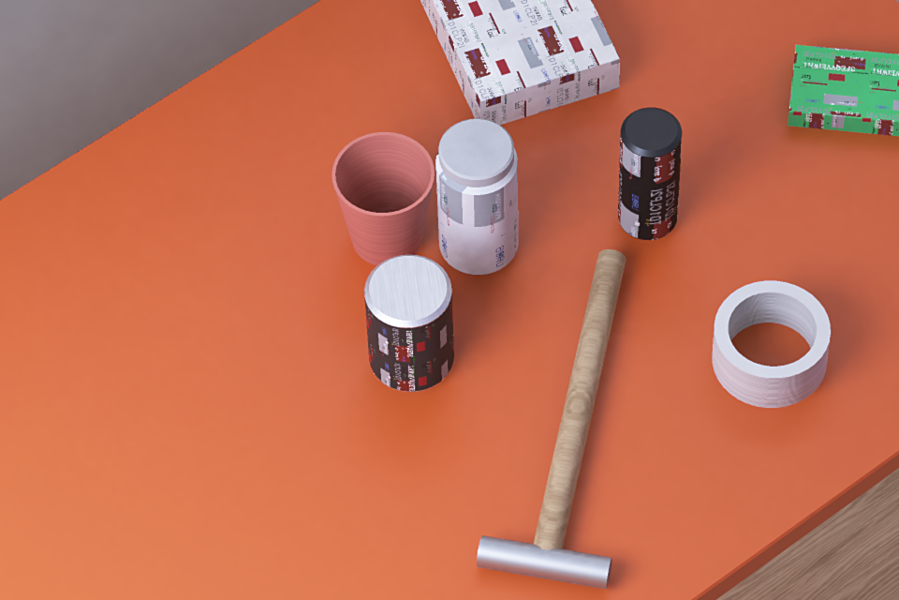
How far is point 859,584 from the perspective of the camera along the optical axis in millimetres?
4145

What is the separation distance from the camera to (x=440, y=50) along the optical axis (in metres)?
3.45

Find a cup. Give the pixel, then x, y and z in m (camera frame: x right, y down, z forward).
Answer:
(384, 194), at (-0.058, -0.094, 3.332)

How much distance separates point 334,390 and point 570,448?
218 mm

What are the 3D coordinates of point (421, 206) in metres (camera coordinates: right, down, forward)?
(-0.024, -0.081, 3.248)

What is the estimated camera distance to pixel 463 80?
3402mm

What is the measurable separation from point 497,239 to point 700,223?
0.20 meters

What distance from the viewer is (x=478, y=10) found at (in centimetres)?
341.5

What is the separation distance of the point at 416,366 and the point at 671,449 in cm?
23.0

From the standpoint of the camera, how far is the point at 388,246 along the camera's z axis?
129.17 inches

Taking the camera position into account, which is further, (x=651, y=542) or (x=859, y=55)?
(x=859, y=55)

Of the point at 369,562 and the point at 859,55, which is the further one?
the point at 859,55

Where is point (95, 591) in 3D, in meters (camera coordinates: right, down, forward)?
(-0.297, 0.243, 3.143)

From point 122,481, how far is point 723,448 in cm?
51.4

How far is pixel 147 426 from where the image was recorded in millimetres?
3231

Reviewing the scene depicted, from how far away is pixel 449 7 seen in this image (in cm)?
341.8

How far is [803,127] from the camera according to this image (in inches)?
133.49
